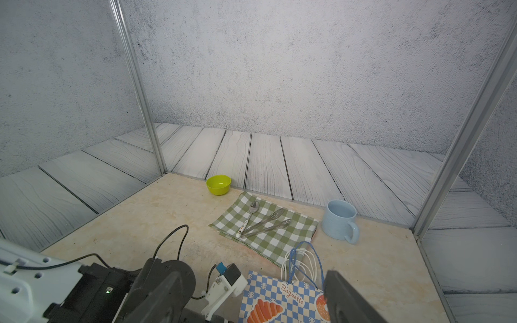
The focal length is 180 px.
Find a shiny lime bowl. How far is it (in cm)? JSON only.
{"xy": [218, 183], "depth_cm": 80.6}
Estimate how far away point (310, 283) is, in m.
0.447
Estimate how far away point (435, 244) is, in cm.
51.8
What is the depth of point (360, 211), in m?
0.641
